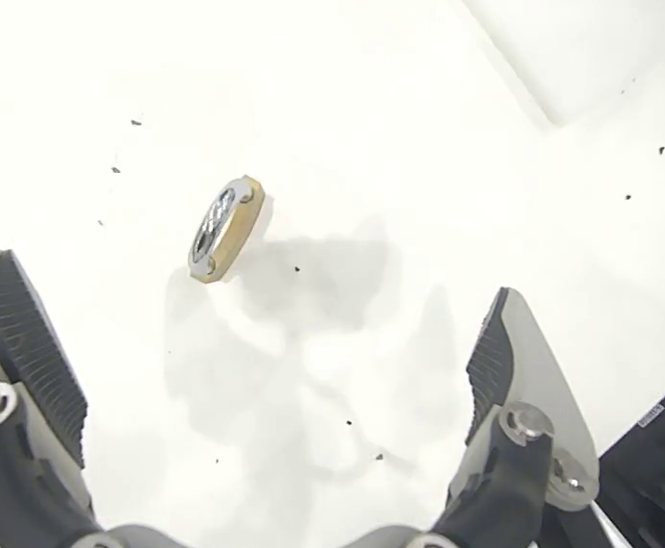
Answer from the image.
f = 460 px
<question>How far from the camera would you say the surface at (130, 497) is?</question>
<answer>20.9 centimeters from the camera.</answer>
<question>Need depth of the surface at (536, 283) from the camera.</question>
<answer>Somewhere near 22.0 centimeters.</answer>
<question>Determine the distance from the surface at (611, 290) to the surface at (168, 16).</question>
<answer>That's roughly 23.8 centimeters.</answer>
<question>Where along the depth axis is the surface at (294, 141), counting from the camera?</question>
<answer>The depth is 20.6 centimeters.</answer>
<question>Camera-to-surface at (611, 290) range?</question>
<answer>It's about 22.4 centimeters away.</answer>
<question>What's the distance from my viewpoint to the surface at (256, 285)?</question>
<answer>Close to 20.9 centimeters.</answer>
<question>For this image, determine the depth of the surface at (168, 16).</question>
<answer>19.8 centimeters or so.</answer>
